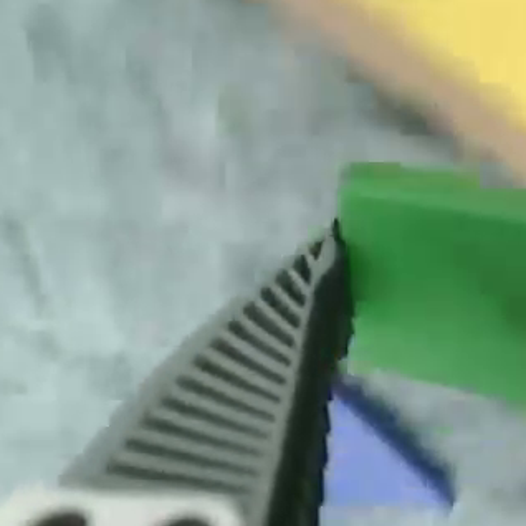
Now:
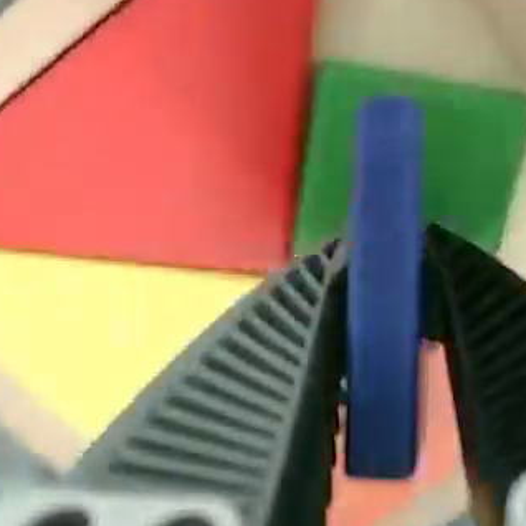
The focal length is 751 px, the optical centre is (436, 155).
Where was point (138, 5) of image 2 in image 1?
out of view
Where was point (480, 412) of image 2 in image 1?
on the gripper
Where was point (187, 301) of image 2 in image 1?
out of view
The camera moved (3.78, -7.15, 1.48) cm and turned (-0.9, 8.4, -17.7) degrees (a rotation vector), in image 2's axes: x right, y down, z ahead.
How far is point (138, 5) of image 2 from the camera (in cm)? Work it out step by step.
Same point in image 1: out of view, so can't triangulate
Depth by eye: about 11.4 cm
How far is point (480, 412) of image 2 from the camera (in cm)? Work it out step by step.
Same point in image 1: it moves with the camera, so can't triangulate
Depth by eye: about 8.9 cm
